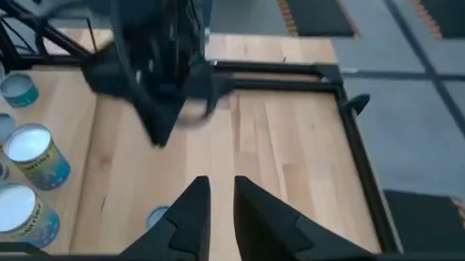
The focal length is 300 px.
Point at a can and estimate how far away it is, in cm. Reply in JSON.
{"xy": [32, 152], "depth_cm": 43.9}
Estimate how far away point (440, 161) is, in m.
1.62
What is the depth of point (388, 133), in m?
1.71
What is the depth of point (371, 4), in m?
2.40
